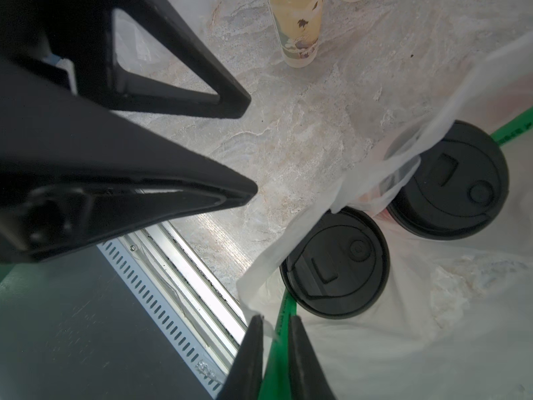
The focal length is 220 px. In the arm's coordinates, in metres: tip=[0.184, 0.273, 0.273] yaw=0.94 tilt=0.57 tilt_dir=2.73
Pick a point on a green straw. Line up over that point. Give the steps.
Green straw: pixel (277, 364)
Where the gripper would land: (296, 279)
Offset right in the picture: about 0.000 m
Offset up in the picture: about -0.006 m
Picture right, in the arm's axes = (cos(yaw), sin(yaw)) = (cos(0.94), sin(0.94)) = (0.590, 0.808)
Picture up, in the arm's axes = (-sin(yaw), cos(yaw)) = (-0.808, 0.590)
Move = offset right * picture right + offset up * picture up = 0.000 * (0.590, 0.808) + (-0.006) * (-0.808, 0.590) = (0.005, -0.004) m
Goal = tip + move = (0.184, 0.273) + (0.005, -0.004) = (0.189, 0.269) m
Distance to move = sqrt(0.005^2 + (-0.004)^2) = 0.006 m
Lined up before the move (within 0.02 m)? 0.006 < 0.02, so yes
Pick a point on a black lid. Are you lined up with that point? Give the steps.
Black lid: pixel (335, 271)
Where the gripper would land: (296, 279)
Offset right in the picture: about 0.030 m
Offset up in the picture: about 0.007 m
Picture right, in the arm's axes = (cos(yaw), sin(yaw)) = (cos(0.94), sin(0.94)) = (0.590, 0.808)
Picture up, in the arm's axes = (-sin(yaw), cos(yaw)) = (-0.808, 0.590)
Move = offset right * picture right + offset up * picture up = 0.030 * (0.590, 0.808) + 0.007 * (-0.808, 0.590) = (0.012, 0.028) m
Goal = tip + move = (0.184, 0.273) + (0.012, 0.028) = (0.196, 0.301) m
Distance to move = sqrt(0.012^2 + 0.028^2) = 0.030 m
Lined up (within 0.02 m)? 0.030 >= 0.02, so no
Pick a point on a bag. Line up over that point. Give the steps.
Bag: pixel (490, 314)
Where the gripper would land: (296, 279)
Offset right in the picture: about 0.261 m
Offset up in the picture: about -0.076 m
Picture right, in the arm's axes = (cos(yaw), sin(yaw)) = (cos(0.94), sin(0.94)) = (0.590, 0.808)
Picture up, in the arm's axes = (-sin(yaw), cos(yaw)) = (-0.808, 0.590)
Move = offset right * picture right + offset up * picture up = 0.261 * (0.590, 0.808) + (-0.076) * (-0.808, 0.590) = (0.215, 0.166) m
Goal = tip + move = (0.184, 0.273) + (0.215, 0.166) = (0.399, 0.439) m
Distance to move = sqrt(0.215^2 + 0.166^2) = 0.272 m
Lined up before the move (within 0.02 m)? 0.272 >= 0.02, so no
